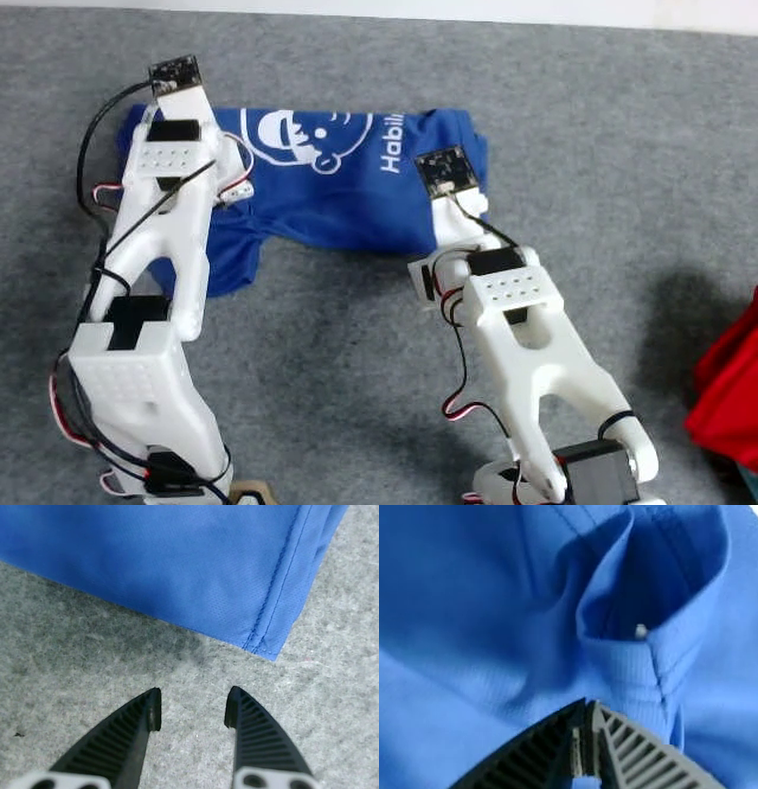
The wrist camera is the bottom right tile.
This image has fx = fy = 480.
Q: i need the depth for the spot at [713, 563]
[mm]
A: roughly 129 millimetres
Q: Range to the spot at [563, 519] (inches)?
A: roughly 5.0 inches
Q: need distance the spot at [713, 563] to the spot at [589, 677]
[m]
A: roughly 0.048 metres
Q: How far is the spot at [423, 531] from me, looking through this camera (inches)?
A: roughly 5.3 inches
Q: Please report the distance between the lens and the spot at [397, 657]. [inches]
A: roughly 5.6 inches
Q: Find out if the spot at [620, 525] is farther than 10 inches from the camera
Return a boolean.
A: false
